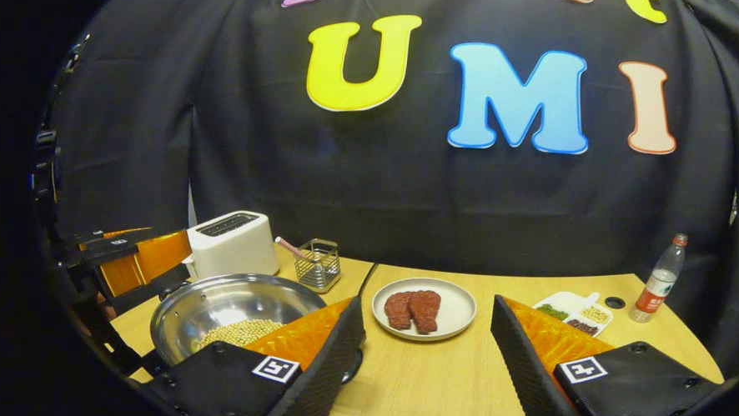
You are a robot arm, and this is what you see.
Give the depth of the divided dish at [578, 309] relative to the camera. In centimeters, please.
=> Roughly 38.5 cm.
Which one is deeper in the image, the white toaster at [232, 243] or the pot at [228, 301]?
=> The white toaster is the more distant one.
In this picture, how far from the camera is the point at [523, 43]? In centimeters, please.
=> Its depth is about 47.3 cm.
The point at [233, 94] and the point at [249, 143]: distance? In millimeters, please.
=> ~212 mm
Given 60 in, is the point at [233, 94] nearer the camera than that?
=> Yes
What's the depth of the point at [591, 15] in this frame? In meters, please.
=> Around 0.354 m.
